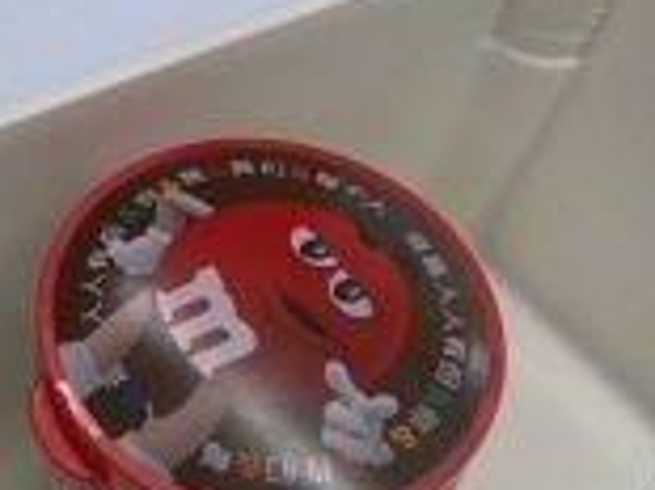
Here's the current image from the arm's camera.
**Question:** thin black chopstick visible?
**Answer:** no

**Question:** What's the depth to the surface at x=517, y=378? Roughly is fine. Don't use digits.
**Answer:** nine inches

**Question:** does the white bin @ x=86, y=133 exceed 10 inches in distance from the camera
**Answer:** no

**Question:** Estimate, in the real 3D scene, the distance from the surface at x=128, y=27 to the red lid @ x=264, y=407. Roughly is fine. Don't use digits.
**Answer:** seven inches

**Question:** In this picture, how far from the camera is the surface at x=572, y=373? Roughly is fine. Don't use digits.
**Answer:** nine inches

